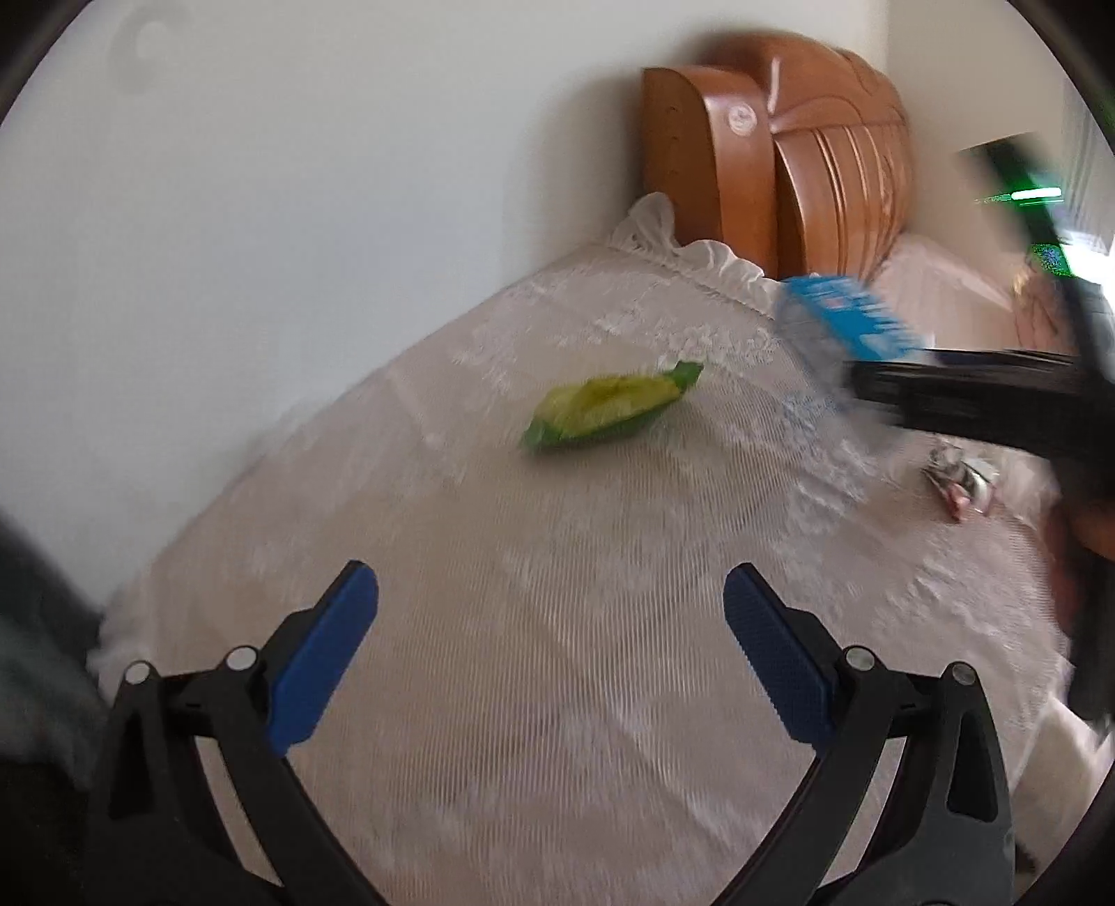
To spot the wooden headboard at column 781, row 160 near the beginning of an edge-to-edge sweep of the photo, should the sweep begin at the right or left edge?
right
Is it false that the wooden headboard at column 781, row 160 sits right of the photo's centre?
no
